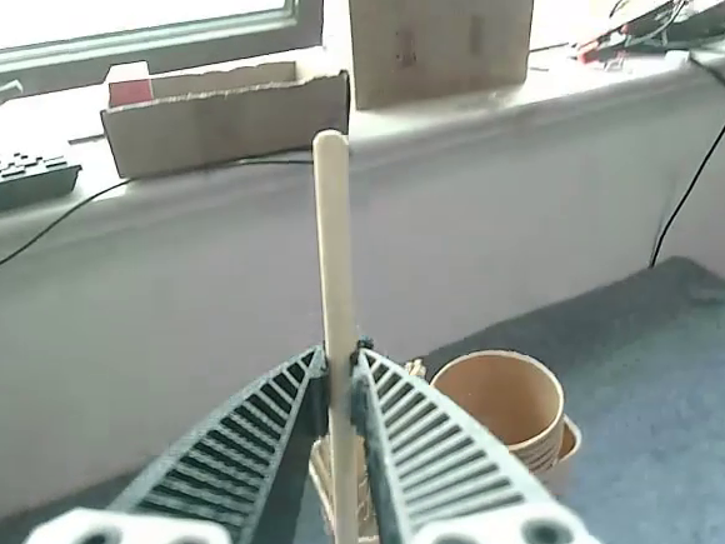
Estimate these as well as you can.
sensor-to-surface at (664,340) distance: 63.5 cm
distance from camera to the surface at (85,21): 63.5 cm
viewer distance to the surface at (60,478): 51.0 cm
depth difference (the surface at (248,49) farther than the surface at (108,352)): 22.6 cm
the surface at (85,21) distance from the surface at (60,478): 48.9 cm
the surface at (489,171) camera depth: 57.7 cm
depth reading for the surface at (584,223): 67.1 cm
